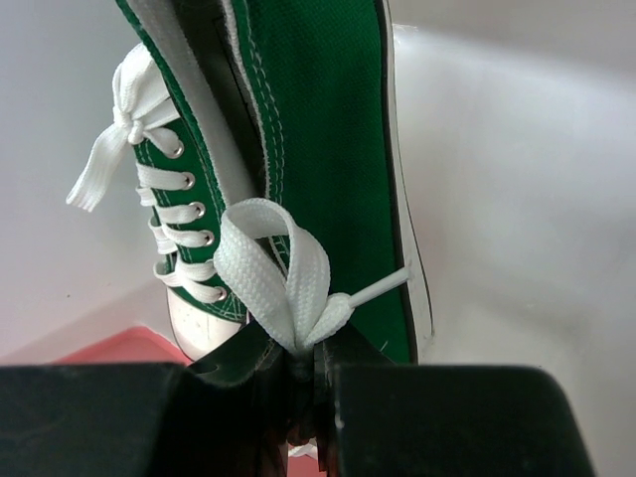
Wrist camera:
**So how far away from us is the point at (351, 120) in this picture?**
11.3 centimetres or so.

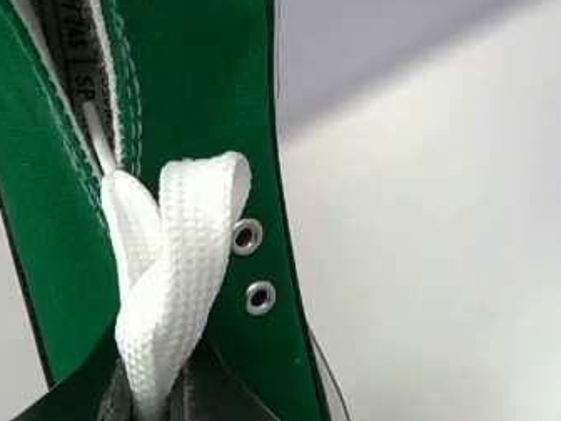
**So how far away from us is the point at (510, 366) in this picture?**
57.8 centimetres or so.

